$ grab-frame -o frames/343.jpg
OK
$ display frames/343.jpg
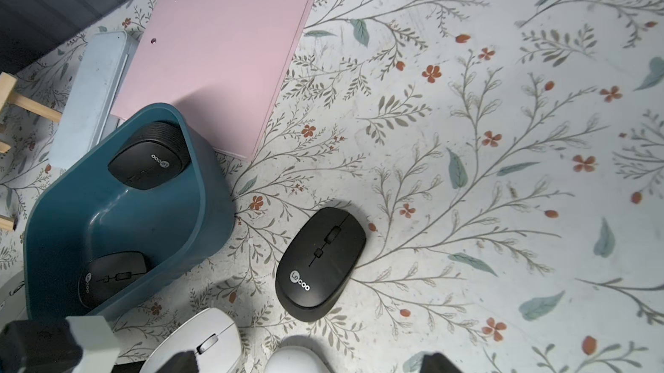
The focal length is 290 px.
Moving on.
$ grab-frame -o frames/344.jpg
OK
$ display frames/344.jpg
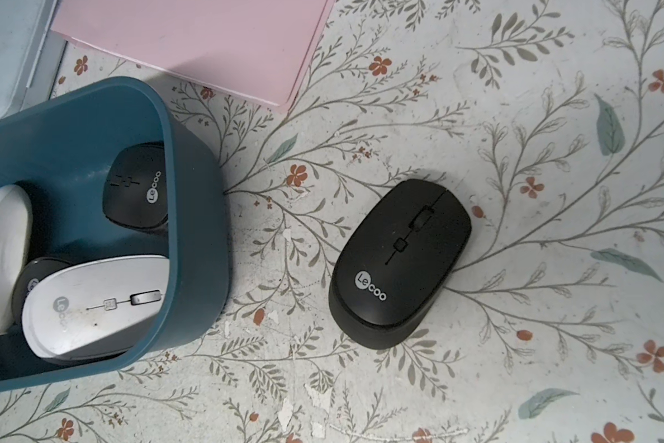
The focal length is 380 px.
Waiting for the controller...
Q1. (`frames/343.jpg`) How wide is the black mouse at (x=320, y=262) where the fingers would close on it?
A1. roughly 5.8 cm

